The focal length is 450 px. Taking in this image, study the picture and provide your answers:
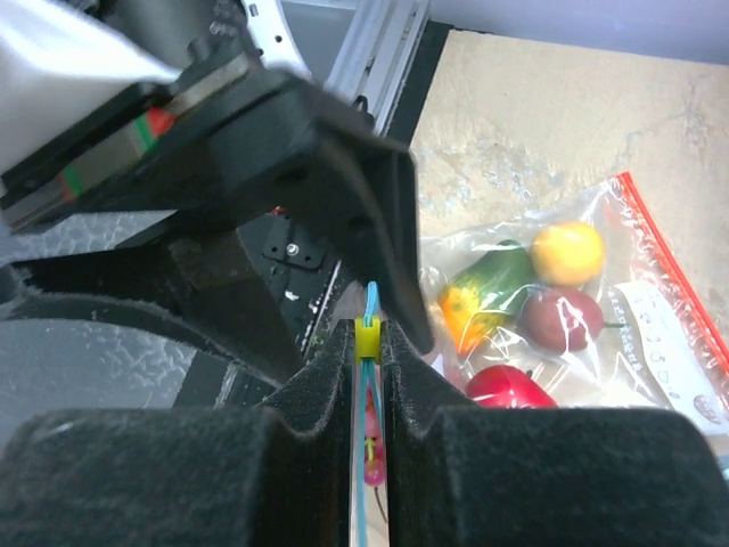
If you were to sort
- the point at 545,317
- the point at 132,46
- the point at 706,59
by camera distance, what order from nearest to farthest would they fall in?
the point at 132,46 → the point at 545,317 → the point at 706,59

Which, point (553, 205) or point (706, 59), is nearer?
point (553, 205)

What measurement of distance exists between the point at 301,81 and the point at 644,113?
52.5cm

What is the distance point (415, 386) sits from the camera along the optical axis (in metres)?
0.09

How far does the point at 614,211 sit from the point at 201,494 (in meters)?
0.50

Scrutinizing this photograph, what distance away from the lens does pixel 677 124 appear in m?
0.47

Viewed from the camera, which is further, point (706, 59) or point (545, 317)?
point (706, 59)

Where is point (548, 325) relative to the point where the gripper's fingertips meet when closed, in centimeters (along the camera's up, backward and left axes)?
(-2.4, -23.5, -15.3)

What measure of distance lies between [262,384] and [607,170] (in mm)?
424

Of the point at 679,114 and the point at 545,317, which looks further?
the point at 679,114

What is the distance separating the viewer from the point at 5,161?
0.10 meters

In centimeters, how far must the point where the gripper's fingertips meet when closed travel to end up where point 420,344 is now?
3.1

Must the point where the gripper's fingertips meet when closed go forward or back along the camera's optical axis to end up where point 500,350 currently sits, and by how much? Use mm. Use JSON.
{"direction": "forward", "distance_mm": 256}

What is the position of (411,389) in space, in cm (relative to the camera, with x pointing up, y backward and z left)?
(-2.1, -8.6, -0.8)

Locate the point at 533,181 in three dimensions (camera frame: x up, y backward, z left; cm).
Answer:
(10.5, -47.9, -17.3)

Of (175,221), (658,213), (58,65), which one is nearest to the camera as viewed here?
(58,65)

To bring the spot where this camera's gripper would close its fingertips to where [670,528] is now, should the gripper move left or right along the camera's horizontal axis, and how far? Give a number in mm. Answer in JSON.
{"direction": "right", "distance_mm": 21}

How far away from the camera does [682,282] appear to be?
421mm

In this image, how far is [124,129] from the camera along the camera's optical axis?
9.3 centimetres

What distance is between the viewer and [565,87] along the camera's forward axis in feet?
1.67

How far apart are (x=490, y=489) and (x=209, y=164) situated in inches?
3.90

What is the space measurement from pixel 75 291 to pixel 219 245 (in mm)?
66

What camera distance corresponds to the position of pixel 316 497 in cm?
5.7

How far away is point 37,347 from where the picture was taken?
0.49m

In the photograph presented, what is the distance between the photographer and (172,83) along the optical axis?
0.304ft

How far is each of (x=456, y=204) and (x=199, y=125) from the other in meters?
0.42

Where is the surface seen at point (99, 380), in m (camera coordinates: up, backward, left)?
(-0.108, -0.474, 0.292)
